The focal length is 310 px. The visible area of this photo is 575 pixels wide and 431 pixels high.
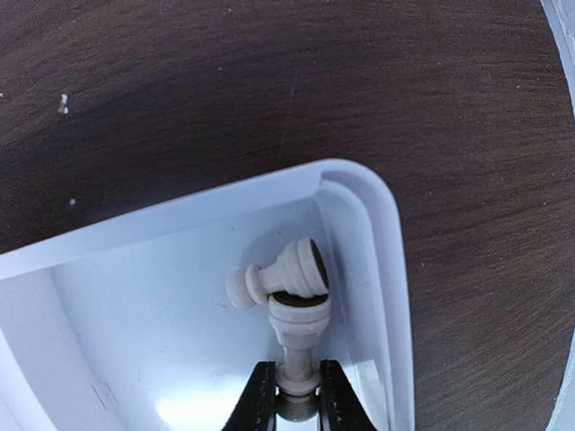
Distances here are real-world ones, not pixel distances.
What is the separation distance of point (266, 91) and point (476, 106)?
78mm

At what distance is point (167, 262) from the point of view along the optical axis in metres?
0.087

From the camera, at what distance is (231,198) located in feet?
0.166

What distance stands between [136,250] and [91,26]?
0.278 feet

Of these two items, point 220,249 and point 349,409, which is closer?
point 349,409

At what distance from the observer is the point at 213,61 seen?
8.7cm

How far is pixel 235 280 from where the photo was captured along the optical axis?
8.4 cm

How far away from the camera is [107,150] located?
86 mm

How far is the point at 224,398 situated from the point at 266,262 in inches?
2.16

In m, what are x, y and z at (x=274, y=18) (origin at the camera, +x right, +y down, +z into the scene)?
(-0.006, -0.064, 0.087)

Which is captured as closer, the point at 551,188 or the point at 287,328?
the point at 287,328

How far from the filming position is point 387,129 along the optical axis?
0.093 meters

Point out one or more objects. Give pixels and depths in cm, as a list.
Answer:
- white tray (180,331): 9.0 cm

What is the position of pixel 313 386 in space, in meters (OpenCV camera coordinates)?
(0.006, 0.051, 0.079)

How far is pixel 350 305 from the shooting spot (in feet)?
0.270

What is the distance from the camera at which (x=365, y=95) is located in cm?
9.2

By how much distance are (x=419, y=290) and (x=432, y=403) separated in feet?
0.197
